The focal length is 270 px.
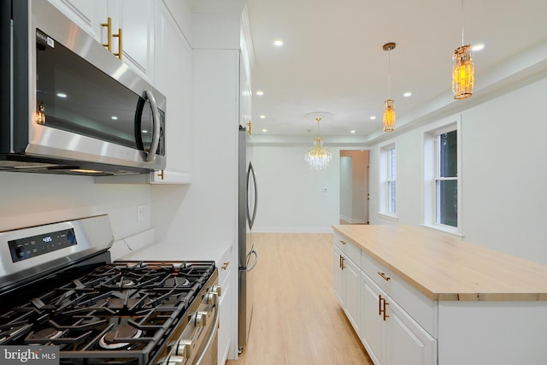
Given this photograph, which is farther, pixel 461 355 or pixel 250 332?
pixel 250 332

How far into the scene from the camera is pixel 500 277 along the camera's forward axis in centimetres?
130

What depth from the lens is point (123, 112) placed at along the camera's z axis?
3.40 feet

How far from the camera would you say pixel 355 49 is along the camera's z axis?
2656mm

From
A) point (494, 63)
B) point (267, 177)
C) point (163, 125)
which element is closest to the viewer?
point (163, 125)

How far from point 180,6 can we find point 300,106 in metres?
3.10

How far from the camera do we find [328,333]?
2359 mm

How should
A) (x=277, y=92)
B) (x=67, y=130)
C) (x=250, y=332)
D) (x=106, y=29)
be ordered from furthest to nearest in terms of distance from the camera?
(x=277, y=92), (x=250, y=332), (x=106, y=29), (x=67, y=130)

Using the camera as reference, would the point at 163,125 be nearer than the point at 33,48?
No

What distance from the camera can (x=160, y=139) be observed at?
1.33 meters

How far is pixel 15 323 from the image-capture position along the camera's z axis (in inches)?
29.2

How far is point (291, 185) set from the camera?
7332 mm

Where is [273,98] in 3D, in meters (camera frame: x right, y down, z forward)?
(0.01, -1.33, 4.21)

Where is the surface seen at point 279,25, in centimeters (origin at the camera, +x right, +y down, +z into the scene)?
(6, -135, 228)

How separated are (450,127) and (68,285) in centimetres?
504

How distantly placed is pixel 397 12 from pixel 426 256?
1.85m

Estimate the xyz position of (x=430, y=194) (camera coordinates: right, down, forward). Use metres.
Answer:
(2.84, 0.22, 4.80)

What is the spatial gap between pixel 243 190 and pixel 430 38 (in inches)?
87.3

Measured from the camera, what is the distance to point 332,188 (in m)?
7.34

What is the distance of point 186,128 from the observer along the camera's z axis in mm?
1888

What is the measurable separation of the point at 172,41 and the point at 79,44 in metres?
0.95

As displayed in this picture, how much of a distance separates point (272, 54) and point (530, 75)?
2745mm

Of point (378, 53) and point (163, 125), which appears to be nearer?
point (163, 125)
